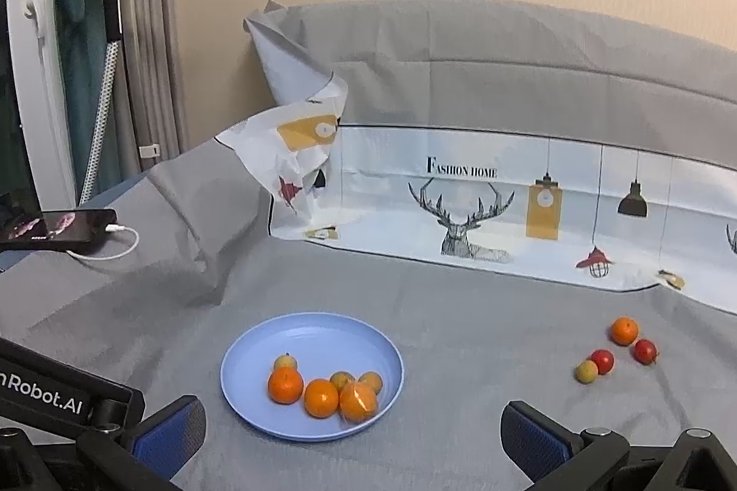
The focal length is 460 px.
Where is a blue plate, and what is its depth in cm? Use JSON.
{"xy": [325, 343], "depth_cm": 54.0}
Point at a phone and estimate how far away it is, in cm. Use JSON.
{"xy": [78, 231], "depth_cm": 43.9}
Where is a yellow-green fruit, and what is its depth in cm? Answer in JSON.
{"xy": [586, 371], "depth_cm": 47.9}
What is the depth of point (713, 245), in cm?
63.7
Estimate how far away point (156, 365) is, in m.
0.492
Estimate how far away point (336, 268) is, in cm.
70.9
